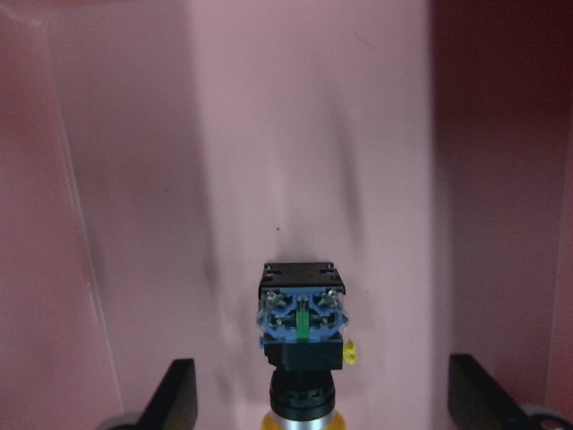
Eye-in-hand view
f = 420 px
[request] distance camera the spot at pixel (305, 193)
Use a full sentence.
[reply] Looking through the camera, the spot at pixel (305, 193) is about 0.183 metres away.
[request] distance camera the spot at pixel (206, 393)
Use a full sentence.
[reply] Looking through the camera, the spot at pixel (206, 393) is about 0.204 metres away.
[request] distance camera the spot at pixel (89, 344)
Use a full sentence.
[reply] Looking through the camera, the spot at pixel (89, 344) is about 0.184 metres away.
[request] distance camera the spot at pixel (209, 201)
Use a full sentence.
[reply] Looking through the camera, the spot at pixel (209, 201) is about 0.182 metres away.
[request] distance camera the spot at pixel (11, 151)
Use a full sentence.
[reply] Looking through the camera, the spot at pixel (11, 151) is about 0.143 metres away.
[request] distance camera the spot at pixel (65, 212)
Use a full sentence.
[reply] Looking through the camera, the spot at pixel (65, 212) is about 0.173 metres away.
